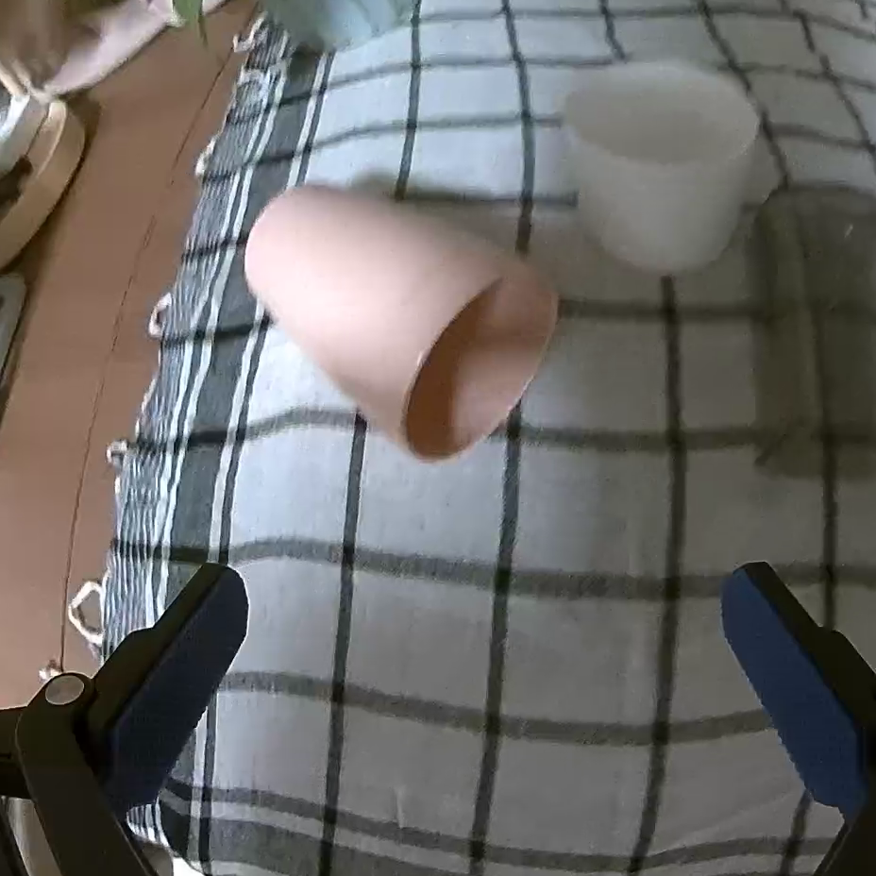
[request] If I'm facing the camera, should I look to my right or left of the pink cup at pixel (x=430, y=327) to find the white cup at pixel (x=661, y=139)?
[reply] left
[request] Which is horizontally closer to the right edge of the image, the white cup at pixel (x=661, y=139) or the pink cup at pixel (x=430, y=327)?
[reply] the white cup
